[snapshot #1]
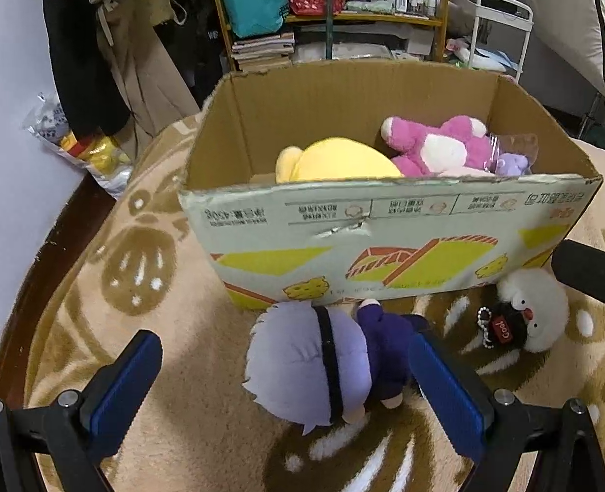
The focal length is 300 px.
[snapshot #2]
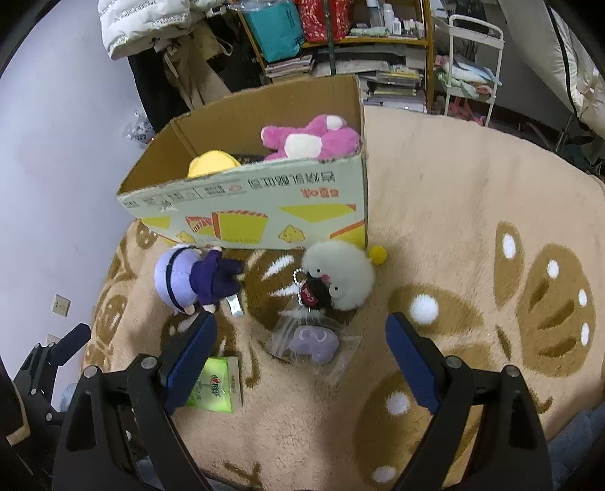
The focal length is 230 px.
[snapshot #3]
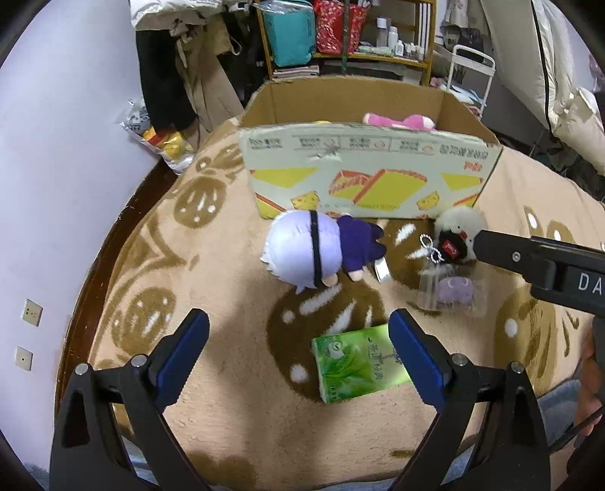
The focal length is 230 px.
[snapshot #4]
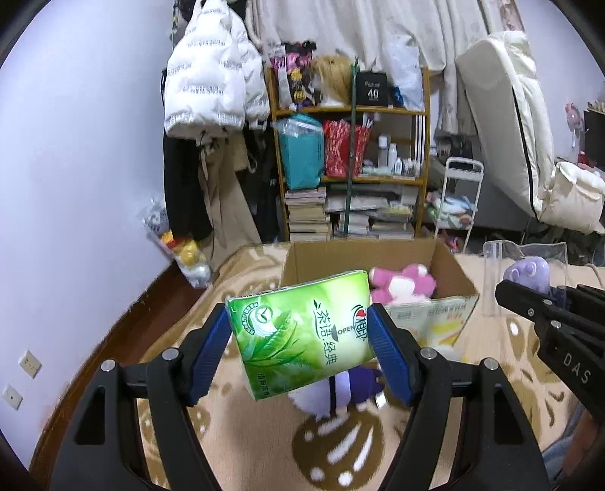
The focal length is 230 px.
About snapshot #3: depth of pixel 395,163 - 7.0 inches
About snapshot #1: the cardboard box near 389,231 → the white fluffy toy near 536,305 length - 5.1 inches
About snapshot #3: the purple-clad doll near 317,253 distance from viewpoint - 7.3 inches
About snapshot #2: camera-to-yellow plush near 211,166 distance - 9.4 inches
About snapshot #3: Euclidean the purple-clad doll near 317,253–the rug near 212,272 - 4.8 inches
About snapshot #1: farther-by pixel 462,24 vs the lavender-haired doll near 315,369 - 21.1 inches
